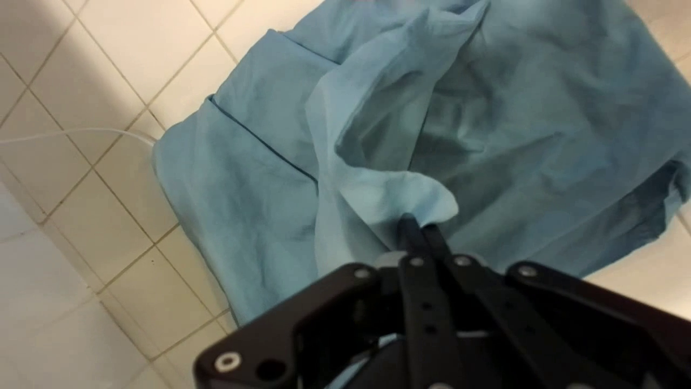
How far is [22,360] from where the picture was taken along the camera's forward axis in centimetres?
42.2

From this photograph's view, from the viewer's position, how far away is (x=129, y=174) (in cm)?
44.0

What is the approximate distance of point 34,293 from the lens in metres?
0.462

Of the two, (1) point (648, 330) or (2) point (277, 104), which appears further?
(2) point (277, 104)

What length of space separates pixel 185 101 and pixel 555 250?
36.9 cm

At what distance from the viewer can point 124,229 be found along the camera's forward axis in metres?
0.466

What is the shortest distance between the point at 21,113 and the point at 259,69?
1.067 feet

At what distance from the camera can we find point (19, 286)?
454mm

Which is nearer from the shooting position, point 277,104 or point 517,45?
point 517,45

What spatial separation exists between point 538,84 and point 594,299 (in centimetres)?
23.4

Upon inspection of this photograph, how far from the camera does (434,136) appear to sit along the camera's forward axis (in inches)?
12.79

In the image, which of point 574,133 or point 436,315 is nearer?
point 436,315

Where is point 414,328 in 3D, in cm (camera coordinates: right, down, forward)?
(1.5, 3.0, 8.9)

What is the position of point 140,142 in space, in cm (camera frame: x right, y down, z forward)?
(-22.2, -5.7, 42.3)

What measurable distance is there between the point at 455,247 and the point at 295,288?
0.158m

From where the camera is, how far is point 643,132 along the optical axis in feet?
0.902

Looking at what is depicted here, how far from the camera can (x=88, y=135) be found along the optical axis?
1.442 feet

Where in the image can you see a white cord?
(92, 128)
